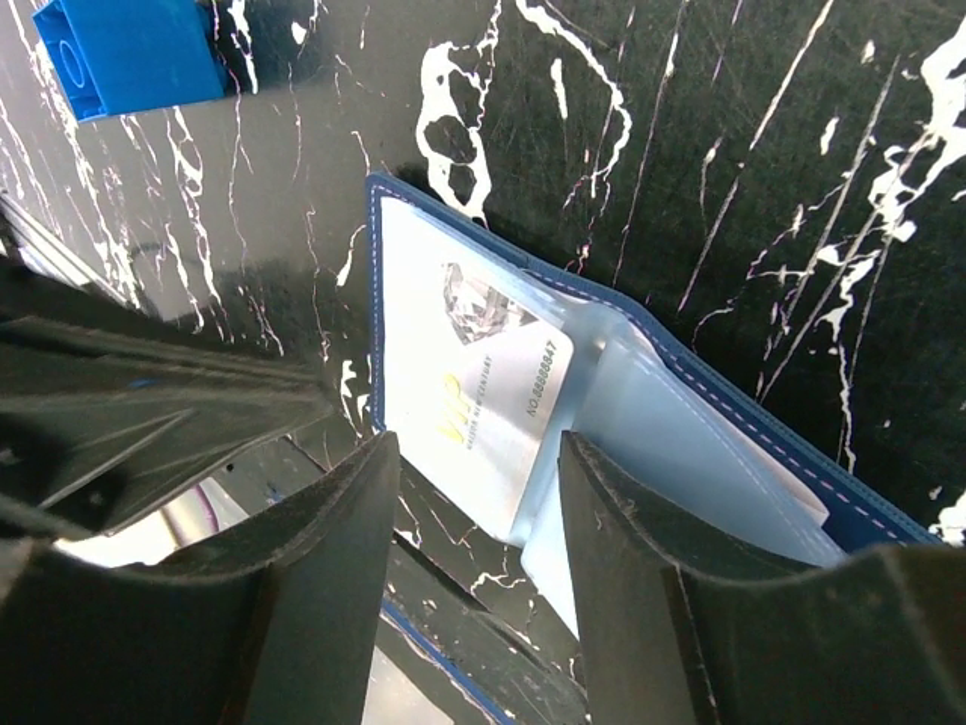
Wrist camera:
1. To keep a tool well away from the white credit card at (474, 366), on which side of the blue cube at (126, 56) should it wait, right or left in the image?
Left
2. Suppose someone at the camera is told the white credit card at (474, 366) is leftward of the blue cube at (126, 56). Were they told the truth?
No
